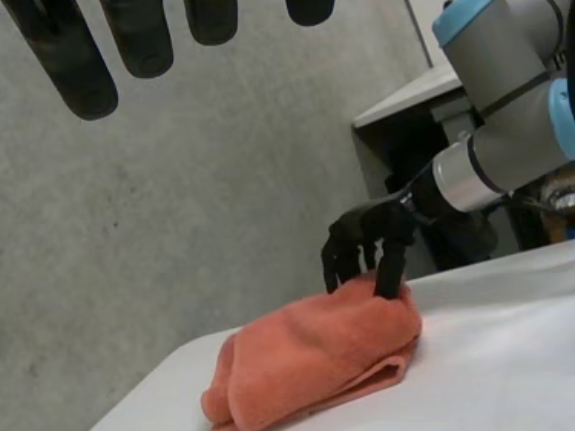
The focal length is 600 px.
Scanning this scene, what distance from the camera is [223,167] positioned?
1.175m

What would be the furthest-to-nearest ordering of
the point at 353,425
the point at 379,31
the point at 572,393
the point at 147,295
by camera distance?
the point at 379,31 > the point at 147,295 > the point at 353,425 > the point at 572,393

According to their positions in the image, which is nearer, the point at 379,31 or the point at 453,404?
the point at 453,404

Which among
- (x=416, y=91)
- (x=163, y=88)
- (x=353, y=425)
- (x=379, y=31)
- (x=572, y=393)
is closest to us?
(x=572, y=393)

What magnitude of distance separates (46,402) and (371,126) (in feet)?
4.448

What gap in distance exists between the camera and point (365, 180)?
5.719ft

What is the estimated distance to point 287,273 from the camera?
1.261 metres

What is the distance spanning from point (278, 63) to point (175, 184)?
1.852 feet

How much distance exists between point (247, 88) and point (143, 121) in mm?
365

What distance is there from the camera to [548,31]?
0.496 meters

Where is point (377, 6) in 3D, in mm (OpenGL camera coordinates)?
(340, 776, -2275)

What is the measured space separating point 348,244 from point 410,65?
1964mm

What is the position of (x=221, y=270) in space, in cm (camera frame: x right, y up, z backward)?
(-11.6, -10.0, -108.2)

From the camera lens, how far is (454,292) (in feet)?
2.140

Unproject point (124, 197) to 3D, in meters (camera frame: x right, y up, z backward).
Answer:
(-0.248, 0.027, -0.945)

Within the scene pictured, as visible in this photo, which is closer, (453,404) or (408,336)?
(453,404)

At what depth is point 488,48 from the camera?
0.487 m

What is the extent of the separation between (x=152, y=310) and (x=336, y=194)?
2.433ft

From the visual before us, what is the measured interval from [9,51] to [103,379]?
460 mm

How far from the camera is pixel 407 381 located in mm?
521

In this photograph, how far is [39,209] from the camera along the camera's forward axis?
812 millimetres

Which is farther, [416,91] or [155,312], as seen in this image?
[416,91]

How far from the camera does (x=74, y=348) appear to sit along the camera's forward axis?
791 millimetres
